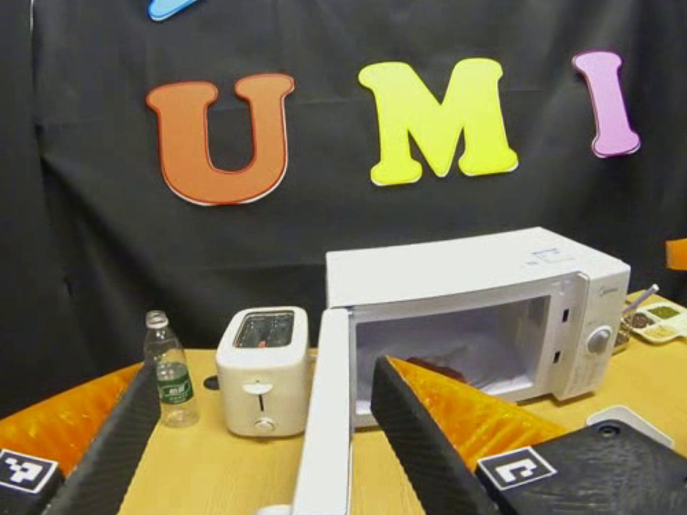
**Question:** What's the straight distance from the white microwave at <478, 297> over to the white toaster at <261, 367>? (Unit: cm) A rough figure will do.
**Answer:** 26

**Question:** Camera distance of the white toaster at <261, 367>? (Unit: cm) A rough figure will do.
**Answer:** 50

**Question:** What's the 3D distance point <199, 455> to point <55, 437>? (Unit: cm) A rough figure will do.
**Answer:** 50

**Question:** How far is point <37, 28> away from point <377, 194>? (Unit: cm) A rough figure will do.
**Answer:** 84

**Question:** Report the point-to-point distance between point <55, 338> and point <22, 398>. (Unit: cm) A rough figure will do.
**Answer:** 17

